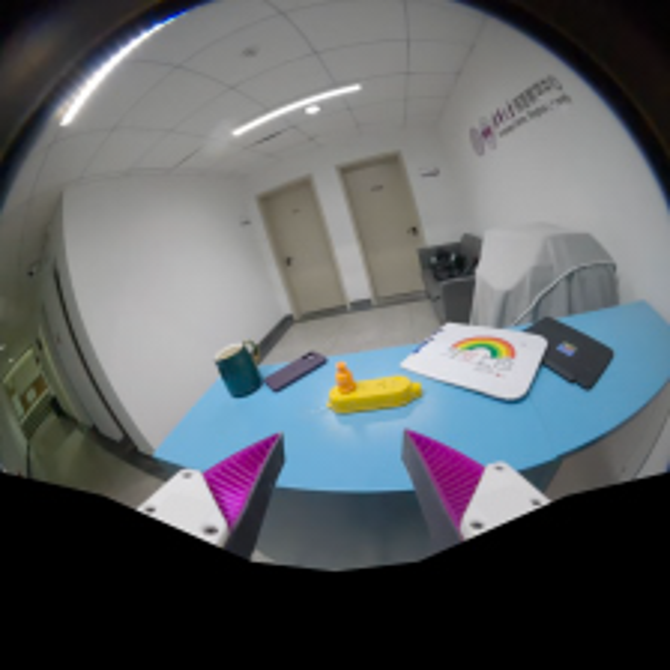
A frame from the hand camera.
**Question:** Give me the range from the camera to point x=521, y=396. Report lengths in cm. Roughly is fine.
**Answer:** 36 cm.

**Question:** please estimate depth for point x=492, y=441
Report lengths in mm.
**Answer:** 306 mm.

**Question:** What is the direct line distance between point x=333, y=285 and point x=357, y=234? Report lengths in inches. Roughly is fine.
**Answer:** 34 in.

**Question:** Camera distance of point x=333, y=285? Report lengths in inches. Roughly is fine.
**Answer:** 153 in.

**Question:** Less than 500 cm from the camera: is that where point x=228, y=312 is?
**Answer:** Yes.

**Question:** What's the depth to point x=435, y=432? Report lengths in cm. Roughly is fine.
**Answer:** 37 cm.

